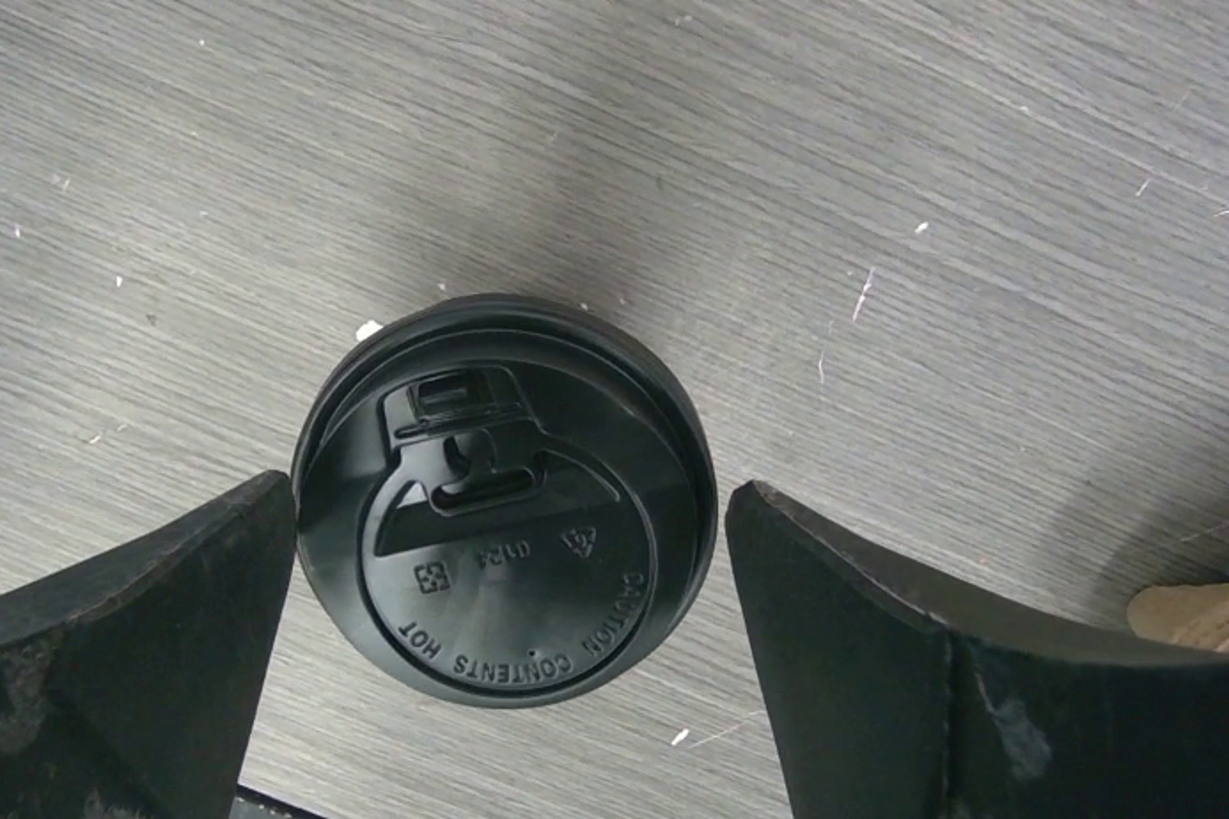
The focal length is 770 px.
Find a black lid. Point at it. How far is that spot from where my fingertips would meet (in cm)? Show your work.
Where the fingertips would meet: at (508, 496), depth: about 14.9 cm
Black lid: at (504, 481), depth: about 14.6 cm
Forward = object depth - fingertip depth = 14.6 - 14.9 = -0.3 cm
Right of the fingertips: about -0.1 cm
Down from the fingertips: about -0.3 cm
Distance = sqrt(forward^2 + right^2 + down^2) = sqrt((-0.3)^2 + (-0.1)^2 + (-0.3)^2) = 0.4 cm
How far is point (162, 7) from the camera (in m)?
0.221
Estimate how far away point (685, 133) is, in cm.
22.5
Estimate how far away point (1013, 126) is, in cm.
22.0
